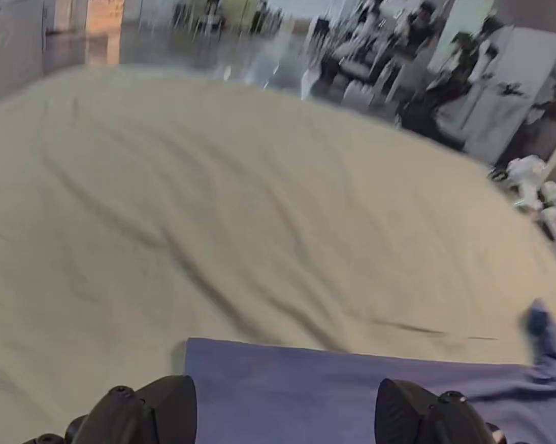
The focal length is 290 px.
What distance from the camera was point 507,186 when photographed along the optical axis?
0.82 meters

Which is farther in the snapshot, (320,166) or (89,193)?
(320,166)

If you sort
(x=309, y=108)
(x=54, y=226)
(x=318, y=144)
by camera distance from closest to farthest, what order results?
(x=54, y=226)
(x=318, y=144)
(x=309, y=108)

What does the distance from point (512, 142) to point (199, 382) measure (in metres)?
3.17

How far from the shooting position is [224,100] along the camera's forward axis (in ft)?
2.08

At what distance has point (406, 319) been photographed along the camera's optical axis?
27.1 cm

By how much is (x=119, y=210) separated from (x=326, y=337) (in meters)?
0.25

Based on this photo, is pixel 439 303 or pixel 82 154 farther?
pixel 82 154

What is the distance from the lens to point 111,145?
38.6cm

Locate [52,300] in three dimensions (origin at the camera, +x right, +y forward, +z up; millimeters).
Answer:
(-195, 191, -60)

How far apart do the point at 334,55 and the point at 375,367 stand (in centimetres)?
401.9

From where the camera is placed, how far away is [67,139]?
0.38 m

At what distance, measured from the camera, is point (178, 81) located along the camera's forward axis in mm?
691

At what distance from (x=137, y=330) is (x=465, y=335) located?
1.128 ft

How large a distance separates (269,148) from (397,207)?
23.4 cm

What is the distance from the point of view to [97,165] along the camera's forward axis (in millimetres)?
342

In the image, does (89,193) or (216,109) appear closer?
(89,193)

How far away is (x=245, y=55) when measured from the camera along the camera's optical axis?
3.86 metres

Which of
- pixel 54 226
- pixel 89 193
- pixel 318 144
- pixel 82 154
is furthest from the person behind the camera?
pixel 318 144

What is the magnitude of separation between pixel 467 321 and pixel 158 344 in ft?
1.13

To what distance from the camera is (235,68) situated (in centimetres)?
307.1

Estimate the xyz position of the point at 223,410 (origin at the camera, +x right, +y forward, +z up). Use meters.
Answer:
(-0.039, 0.165, -0.127)

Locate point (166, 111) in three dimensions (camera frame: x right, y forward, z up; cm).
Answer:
(-21.7, 51.9, 22.1)
